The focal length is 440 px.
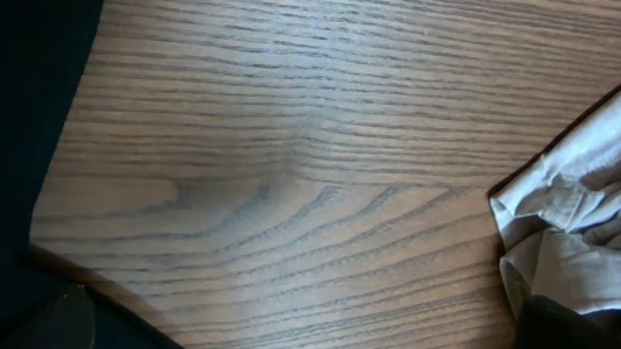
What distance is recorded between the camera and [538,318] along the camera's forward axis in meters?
0.089

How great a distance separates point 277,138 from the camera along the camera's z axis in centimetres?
19.5

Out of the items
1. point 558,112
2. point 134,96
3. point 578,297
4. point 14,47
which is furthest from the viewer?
point 558,112

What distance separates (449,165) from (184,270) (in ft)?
0.448

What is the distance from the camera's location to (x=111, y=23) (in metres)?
0.166

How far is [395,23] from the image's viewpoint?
7.58 inches

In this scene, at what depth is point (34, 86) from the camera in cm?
15.9

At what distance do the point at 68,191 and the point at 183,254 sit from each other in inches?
2.16

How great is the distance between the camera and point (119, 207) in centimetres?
18.8

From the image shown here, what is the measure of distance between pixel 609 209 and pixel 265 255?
0.183 metres

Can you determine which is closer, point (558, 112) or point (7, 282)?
point (7, 282)

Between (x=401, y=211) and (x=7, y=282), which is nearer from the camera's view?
(x=7, y=282)

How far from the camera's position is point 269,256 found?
0.696 ft

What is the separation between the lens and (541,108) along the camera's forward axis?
225 millimetres

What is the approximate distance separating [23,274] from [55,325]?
120 millimetres

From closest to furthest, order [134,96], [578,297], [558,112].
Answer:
[134,96]
[578,297]
[558,112]

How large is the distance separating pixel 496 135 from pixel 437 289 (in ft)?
0.289

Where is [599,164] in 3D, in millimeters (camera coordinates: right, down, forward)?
(159, -6, 243)

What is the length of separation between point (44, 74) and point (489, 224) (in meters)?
0.218

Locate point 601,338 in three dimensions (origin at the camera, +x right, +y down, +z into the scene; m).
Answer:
(0.048, 0.027, 0.074)

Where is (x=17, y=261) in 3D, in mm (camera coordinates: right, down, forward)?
(-118, 35, 178)

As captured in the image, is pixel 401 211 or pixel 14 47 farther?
pixel 401 211

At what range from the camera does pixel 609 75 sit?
22.9 cm
